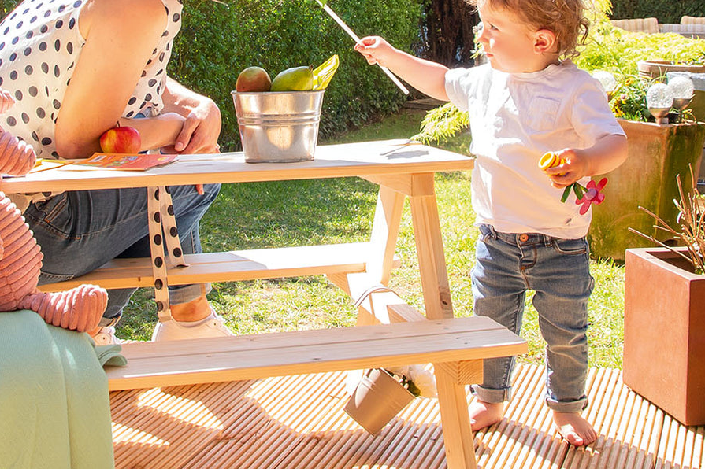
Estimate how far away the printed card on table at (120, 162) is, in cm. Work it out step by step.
Opposite edges: (76, 160), (172, 162)
Physical span ≈ 20.2 cm
Apparent span = √((172 - 76)² + (162 - 160)²) = 96 px
Focal length ≈ 920 px
Depth = focal length × physical span / apparent span = 920 × 20.2 / 96 = 193.6 cm
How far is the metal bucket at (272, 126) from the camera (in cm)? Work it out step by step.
Opposite edges: (231, 92), (324, 92)
Physical span ≈ 19.8 cm
Apparent span = 324 - 231 = 93 px
Depth = focal length × physical span / apparent span = 920 × 19.8 / 93 = 195.9 cm
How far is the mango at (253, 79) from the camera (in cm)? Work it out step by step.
Opposite edges: (236, 81), (271, 81)
Physical span ≈ 7.4 cm
Apparent span = 271 - 236 = 35 px
Depth = focal length × physical span / apparent span = 920 × 7.4 / 35 = 194.5 cm
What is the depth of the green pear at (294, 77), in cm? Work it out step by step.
Opposite edges: (272, 80), (313, 80)
Physical span ≈ 8.5 cm
Apparent span = 313 - 272 = 41 px
Depth = focal length × physical span / apparent span = 920 × 8.5 / 41 = 190.7 cm
